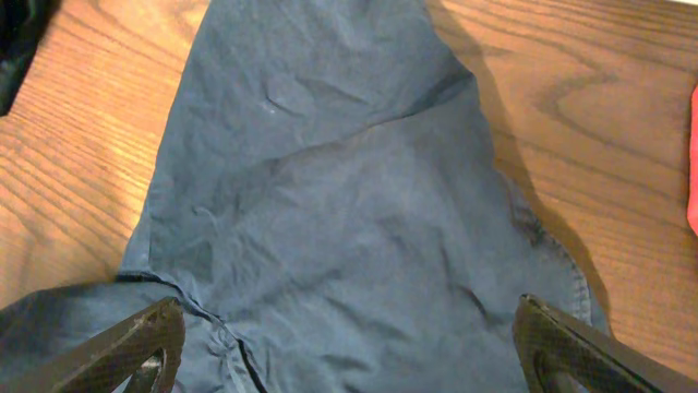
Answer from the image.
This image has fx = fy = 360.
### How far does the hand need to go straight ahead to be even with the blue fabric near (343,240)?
160mm

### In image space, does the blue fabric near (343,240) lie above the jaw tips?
yes

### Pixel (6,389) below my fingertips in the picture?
yes

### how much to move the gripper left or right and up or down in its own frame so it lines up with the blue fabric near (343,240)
3mm left, then 73mm down

